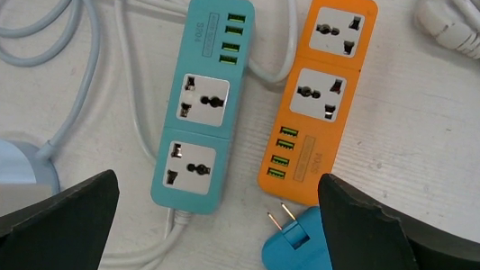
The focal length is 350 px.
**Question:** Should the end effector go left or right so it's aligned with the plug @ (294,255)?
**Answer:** Right, no doubt.

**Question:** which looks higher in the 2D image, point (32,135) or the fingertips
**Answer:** In the 2D image, point (32,135) appears higher than the fingertips.

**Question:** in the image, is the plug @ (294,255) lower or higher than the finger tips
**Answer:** The plug @ (294,255) is lower in the image.

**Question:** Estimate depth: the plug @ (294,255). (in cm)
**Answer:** That's 25.6 cm.

